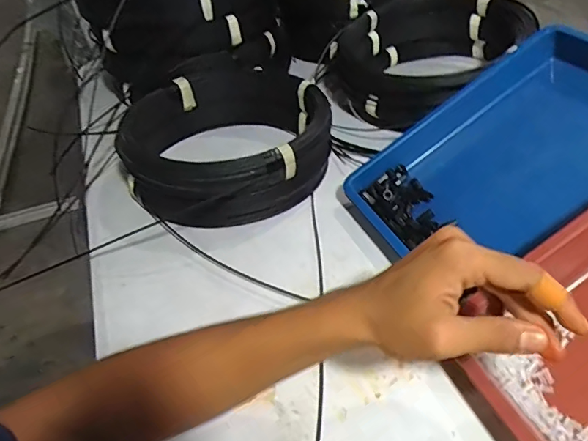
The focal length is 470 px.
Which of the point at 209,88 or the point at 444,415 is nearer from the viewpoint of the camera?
the point at 444,415

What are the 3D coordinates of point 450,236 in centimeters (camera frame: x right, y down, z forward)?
(9.5, 1.0, 27.7)

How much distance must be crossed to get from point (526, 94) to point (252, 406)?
465mm

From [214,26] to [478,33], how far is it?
1.417ft

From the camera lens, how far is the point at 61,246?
58.61 inches

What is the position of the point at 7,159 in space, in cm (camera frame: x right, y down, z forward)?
(-110.3, -23.6, 187.3)

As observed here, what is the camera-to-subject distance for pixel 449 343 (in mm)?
252

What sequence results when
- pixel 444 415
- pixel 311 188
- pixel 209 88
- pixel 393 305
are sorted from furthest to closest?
pixel 209 88
pixel 311 188
pixel 444 415
pixel 393 305

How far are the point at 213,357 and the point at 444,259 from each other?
15.9 centimetres

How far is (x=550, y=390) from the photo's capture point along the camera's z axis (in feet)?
1.157

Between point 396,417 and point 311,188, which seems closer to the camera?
point 396,417

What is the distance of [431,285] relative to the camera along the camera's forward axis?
26.7 centimetres

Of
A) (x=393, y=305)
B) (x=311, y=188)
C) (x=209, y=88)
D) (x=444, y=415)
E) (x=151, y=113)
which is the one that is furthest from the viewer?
(x=209, y=88)

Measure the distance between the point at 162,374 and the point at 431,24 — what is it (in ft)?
2.456

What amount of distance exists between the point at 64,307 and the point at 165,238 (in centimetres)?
110.6

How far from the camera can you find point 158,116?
2.191ft

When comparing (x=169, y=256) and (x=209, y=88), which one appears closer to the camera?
(x=169, y=256)

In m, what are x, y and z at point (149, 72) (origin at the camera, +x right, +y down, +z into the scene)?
(-0.212, -0.219, 0.703)

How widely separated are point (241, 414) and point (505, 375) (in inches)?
8.37

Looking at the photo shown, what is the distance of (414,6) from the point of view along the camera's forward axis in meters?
0.787

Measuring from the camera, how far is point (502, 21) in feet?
2.444

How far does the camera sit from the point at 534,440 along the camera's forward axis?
325mm

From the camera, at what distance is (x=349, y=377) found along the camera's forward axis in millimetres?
387
